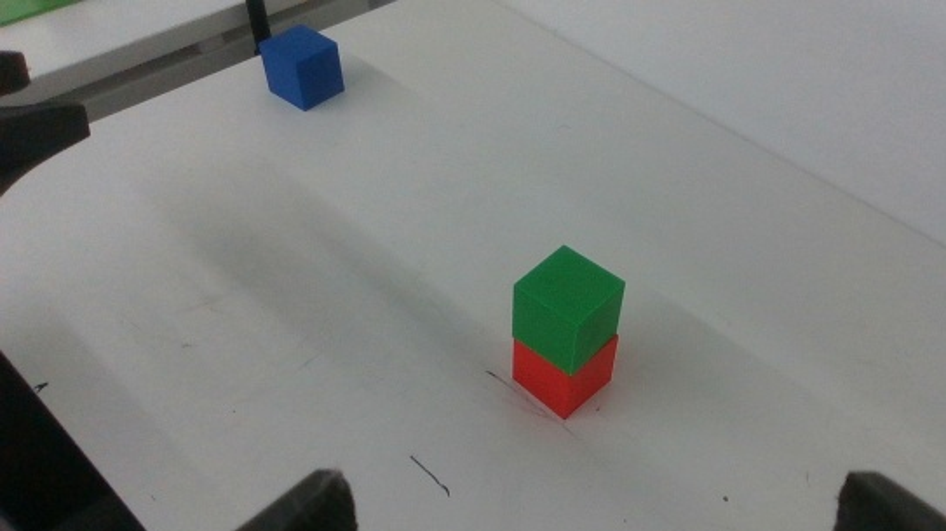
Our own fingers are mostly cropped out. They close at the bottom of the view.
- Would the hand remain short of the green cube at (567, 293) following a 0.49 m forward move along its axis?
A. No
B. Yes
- A. No
